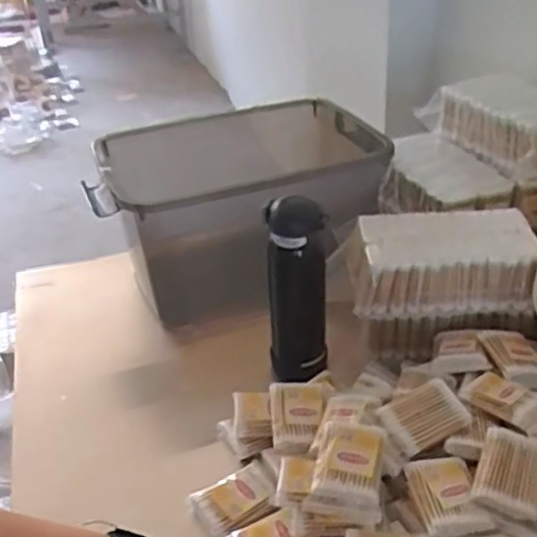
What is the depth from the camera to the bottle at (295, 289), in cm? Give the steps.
Edges: (294, 195), (296, 382)
True size across the view ≈ 21.6 cm
Size in pixels = √((296 − 294)² + (382 − 195)²) = 187 px
Focal length ≈ 690 px
Depth = focal length × true size / size in pixels = 690 × 21.6 / 187 = 79.7 cm
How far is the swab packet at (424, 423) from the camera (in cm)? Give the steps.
Edges: (391, 437), (458, 398)
True size across the view ≈ 7.6 cm
Size in pixels = √((458 − 391)² + (437 − 398)²) = 78 px
Depth = focal length × true size / size in pixels = 690 × 7.6 / 78 = 67.2 cm
